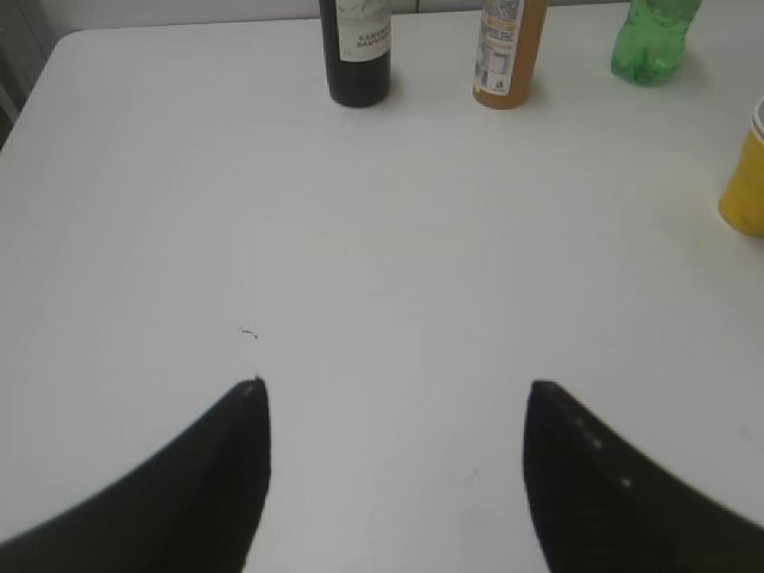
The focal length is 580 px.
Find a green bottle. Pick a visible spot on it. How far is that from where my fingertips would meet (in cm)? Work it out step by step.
Where the fingertips would meet: pixel (396, 428), depth ≈ 12.0 cm
Green bottle: pixel (651, 36), depth ≈ 52.7 cm
Ahead = object depth − fingertip depth = 52.7 − 12.0 = 40.7 cm
Right of the fingertips ≈ 23.4 cm
Down from the fingertips ≈ -24.1 cm
Distance = √(ahead² + right² + down²) = √(40.7² + 23.4² + (-24.1)²) = 52.8 cm
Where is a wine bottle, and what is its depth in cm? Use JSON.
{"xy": [359, 54], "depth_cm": 50.5}
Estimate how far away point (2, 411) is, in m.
0.352
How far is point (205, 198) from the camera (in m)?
0.470
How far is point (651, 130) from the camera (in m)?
0.526
